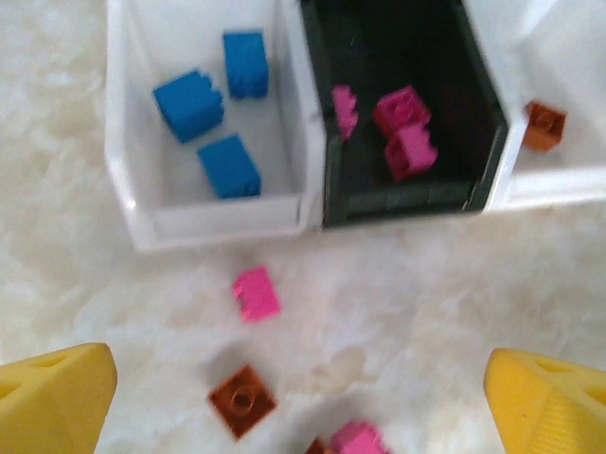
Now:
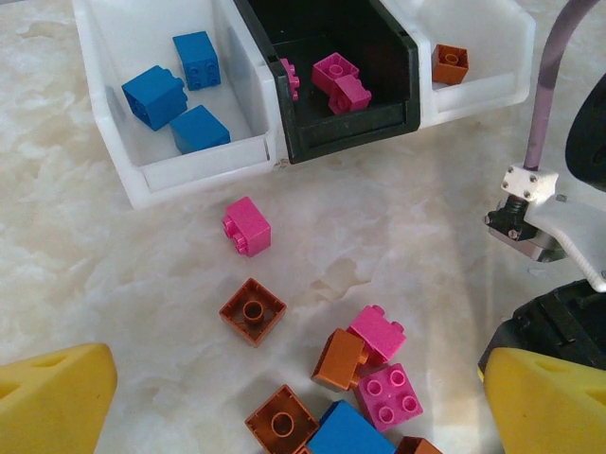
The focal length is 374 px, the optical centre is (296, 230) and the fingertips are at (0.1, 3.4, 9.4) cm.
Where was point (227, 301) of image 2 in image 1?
[218, 385]
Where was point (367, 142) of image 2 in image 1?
[416, 217]
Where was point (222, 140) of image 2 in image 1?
[252, 186]
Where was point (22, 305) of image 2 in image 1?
[6, 327]
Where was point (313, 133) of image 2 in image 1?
[356, 203]
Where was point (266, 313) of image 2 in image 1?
[255, 409]
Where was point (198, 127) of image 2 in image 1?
[227, 165]
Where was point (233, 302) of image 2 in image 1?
[223, 388]
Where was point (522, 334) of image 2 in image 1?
out of view
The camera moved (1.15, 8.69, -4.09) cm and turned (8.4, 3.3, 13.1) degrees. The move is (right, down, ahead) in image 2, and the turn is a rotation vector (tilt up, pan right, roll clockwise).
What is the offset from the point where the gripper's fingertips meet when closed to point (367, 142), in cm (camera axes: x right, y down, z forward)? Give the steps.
In image 1: (416, 217)
Lens distortion: small
Corrected for the turn = (416, 217) rotated by (-8.4, -3.3, -13.1) degrees = (393, 247)
Disparity in y = 247 - 142 = 105 px
Pixels from centre = 247 - 230 = 17 px
Depth = (focal length × move down - pixels from centre × move ahead) / disparity = (374 × 8.69 - 17 × (-4.09)) / 105 = (3250.06 - (-69.53)) / 105 = 3319.59 / 105 = 31.6 cm
Right of the camera = (x - centre x) × depth / focal length = (367 - 296) × 31.6 / 374 = 6.0 cm
Down from the camera = (y - centre y) × depth / focal length = (142 - 230) × 31.6 / 374 = -7.4 cm
From the fingertips = (right, down, depth) - fingertips = (6.0, -7.4, 31.6) - (0.1, 3.4, 9.4) = (5.9, -10.8, 22.2) cm
Between the fingers? no
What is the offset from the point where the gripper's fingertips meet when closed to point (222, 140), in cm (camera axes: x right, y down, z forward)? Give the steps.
In image 1: (252, 186)
Lens distortion: small
Corrected for the turn = (252, 186) rotated by (-8.4, -3.3, -13.1) degrees = (228, 254)
Disparity in y = 254 - 140 = 114 px
Pixels from centre = 254 - 230 = 24 px
Depth = (focal length × move down - pixels from centre × move ahead) / disparity = (374 × 8.69 - 24 × (-4.09)) / 114 = (3250.06 - (-98.16)) / 114 = 3348.22 / 114 = 29.4 cm
Right of the camera = (x - centre x) × depth / focal length = (222 - 296) × 29.4 / 374 = -5.8 cm
Down from the camera = (y - centre y) × depth / focal length = (140 - 230) × 29.4 / 374 = -7.1 cm
From the fingertips = (right, down, depth) - fingertips = (-5.8, -7.1, 29.4) - (0.1, 3.4, 9.4) = (-5.9, -10.5, 20.0) cm
Between the fingers? no
